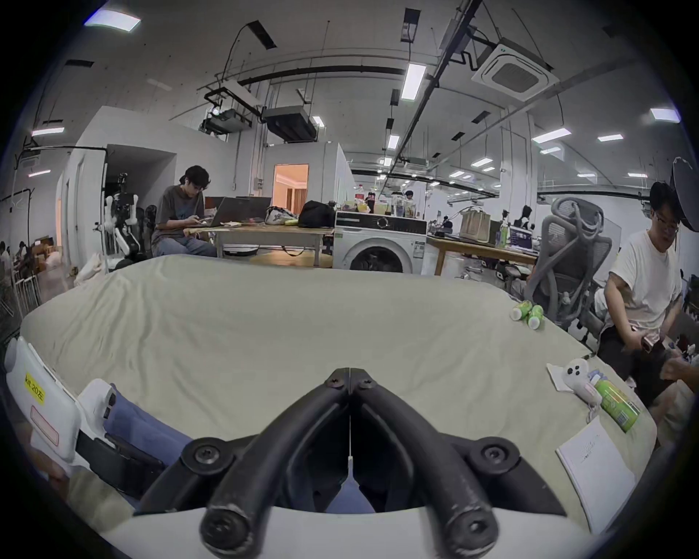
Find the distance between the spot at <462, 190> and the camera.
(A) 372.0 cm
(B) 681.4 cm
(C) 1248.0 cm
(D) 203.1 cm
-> B
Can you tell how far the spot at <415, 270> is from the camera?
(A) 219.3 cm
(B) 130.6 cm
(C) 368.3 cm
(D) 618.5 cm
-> B
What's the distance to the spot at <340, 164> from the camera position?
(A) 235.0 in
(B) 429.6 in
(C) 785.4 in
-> A
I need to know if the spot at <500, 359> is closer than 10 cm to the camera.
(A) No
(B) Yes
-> A
